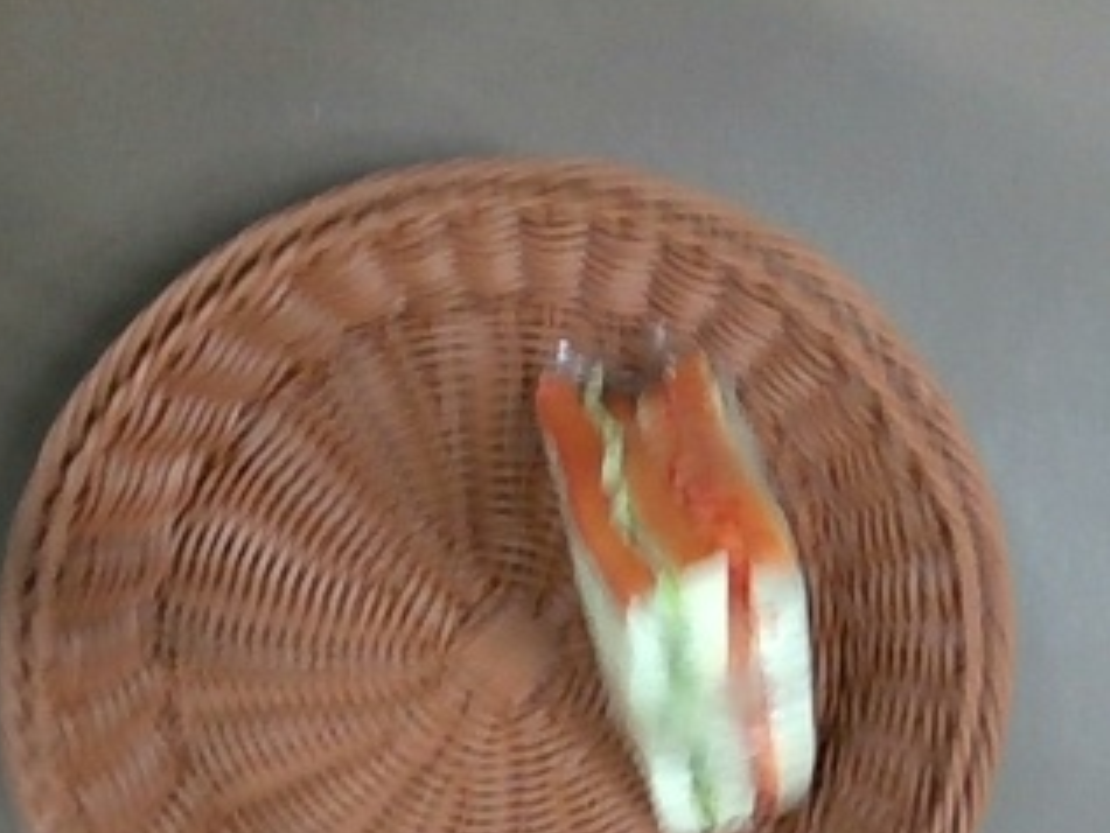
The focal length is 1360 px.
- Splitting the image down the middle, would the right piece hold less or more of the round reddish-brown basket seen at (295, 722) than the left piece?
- less
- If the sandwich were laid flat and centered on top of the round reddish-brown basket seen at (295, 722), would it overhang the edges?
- no
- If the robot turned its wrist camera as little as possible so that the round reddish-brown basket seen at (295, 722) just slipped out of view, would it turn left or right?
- right
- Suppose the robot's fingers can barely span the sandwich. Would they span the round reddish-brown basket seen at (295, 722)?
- no
